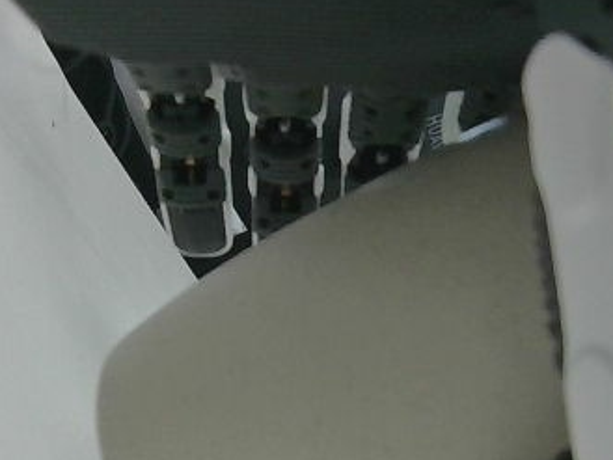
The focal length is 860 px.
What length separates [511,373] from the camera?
0.108 metres

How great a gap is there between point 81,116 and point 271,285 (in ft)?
1.776

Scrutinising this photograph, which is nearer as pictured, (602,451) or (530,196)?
(602,451)

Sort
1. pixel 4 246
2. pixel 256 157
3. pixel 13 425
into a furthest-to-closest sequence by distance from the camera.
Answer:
pixel 4 246 → pixel 13 425 → pixel 256 157

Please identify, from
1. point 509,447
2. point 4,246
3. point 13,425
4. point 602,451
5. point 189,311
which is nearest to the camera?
point 602,451

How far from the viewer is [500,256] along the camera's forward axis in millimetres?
110

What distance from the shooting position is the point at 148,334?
145 mm

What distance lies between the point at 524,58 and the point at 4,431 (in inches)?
13.17

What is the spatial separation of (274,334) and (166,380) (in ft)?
0.075

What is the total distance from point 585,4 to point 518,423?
0.055m

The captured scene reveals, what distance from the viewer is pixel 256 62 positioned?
0.094m

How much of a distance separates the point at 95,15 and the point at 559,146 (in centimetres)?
4.8

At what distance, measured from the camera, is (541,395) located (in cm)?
10.7

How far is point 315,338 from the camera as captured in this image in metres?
0.121

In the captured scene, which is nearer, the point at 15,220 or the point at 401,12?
the point at 401,12

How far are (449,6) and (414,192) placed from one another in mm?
40

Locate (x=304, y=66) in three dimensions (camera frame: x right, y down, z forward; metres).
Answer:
(0.000, -0.017, 0.094)

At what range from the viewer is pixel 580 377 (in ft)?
0.276

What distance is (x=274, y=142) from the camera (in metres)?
0.176

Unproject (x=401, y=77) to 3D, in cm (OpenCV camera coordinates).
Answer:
(1.0, -1.6, 9.5)

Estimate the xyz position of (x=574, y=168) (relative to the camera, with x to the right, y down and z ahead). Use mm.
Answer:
(24, -6, 80)

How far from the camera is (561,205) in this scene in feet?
0.270

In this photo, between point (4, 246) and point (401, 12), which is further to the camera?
point (4, 246)
